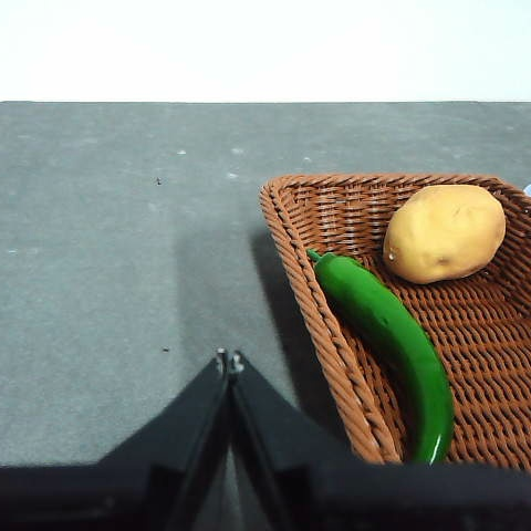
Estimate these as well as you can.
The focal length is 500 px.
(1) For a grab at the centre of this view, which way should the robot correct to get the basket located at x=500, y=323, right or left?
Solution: right
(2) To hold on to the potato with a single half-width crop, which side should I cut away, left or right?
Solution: left
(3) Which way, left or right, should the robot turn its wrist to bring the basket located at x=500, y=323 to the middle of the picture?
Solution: right
